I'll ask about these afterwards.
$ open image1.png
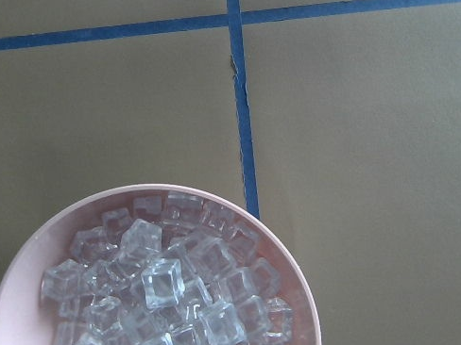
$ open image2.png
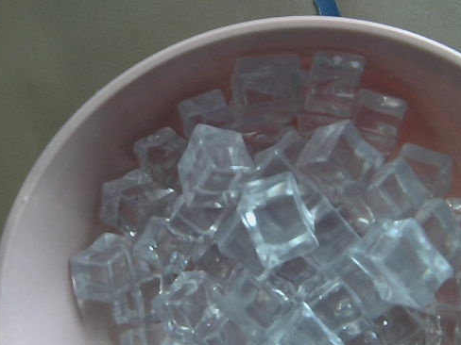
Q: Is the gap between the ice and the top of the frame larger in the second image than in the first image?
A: No.
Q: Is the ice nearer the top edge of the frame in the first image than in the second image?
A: No.
